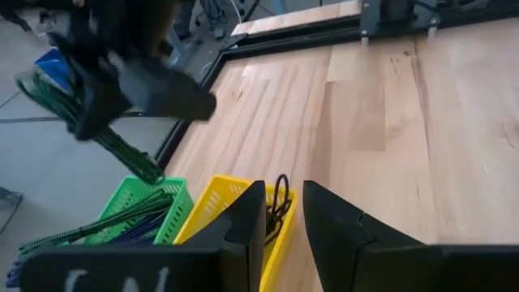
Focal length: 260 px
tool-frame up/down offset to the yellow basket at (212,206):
Down 11.8 cm
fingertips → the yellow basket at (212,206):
22.4 cm
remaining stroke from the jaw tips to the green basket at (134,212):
17.9 cm
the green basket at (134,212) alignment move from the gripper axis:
Left 16.8 cm, down 12.9 cm
